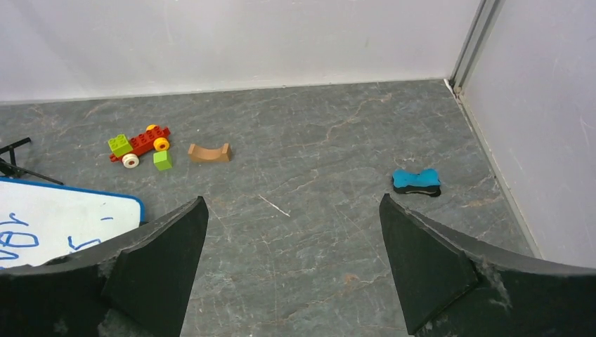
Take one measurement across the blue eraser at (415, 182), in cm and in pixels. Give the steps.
True span ≈ 7.5 cm
Edges: (392, 182), (440, 182)
Apparent span = 440 - 392 = 48 px
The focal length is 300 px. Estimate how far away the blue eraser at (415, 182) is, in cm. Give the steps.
Distance from the camera = focal length × true span / apparent span = 300 × 7.5 / 48 = 46.9 cm
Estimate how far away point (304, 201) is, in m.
0.509
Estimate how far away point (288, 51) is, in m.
0.652
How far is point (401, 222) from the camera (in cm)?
11.9
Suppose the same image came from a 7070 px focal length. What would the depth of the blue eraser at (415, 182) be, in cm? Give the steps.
Distance from the camera = focal length × true span / apparent span = 7070 × 7.5 / 48 = 1104.7 cm
